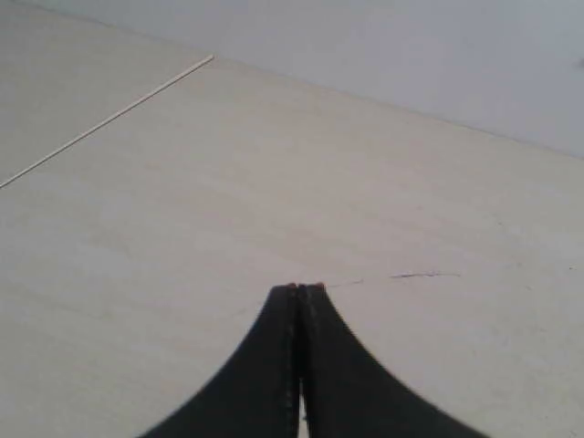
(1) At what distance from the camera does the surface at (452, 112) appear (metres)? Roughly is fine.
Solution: 0.66 m
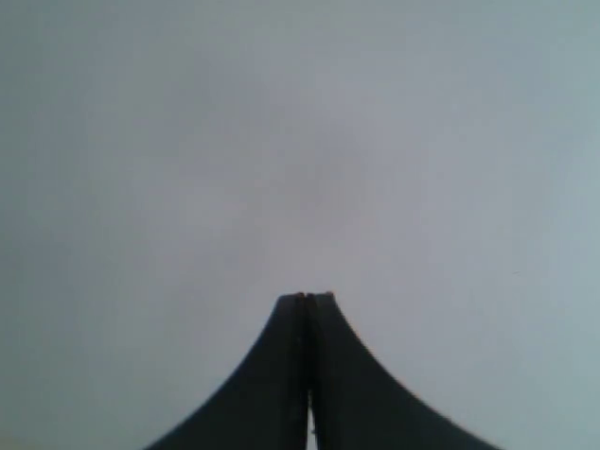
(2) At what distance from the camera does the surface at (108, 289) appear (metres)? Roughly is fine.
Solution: 0.46 m
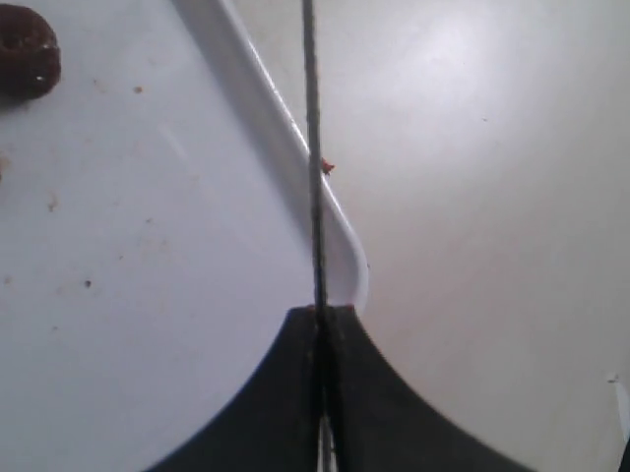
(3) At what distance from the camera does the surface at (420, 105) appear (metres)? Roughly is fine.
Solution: 0.29 m
